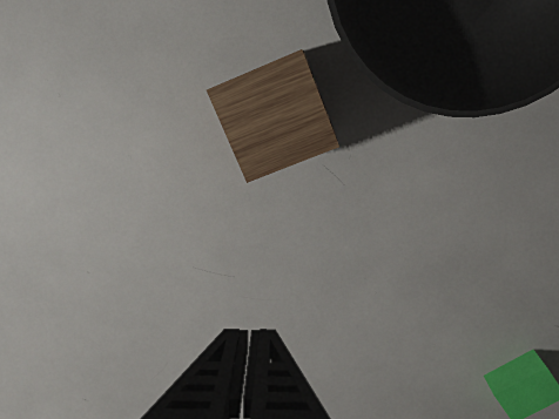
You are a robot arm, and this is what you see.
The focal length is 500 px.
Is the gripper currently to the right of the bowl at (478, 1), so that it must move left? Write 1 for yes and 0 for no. 0
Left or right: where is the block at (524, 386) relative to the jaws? Right.
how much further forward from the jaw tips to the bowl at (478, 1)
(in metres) 0.152 m.
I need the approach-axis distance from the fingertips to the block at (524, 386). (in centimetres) 12.5 cm.
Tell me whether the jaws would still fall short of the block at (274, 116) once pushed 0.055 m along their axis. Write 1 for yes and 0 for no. 1
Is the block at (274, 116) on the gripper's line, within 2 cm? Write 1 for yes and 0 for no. 0
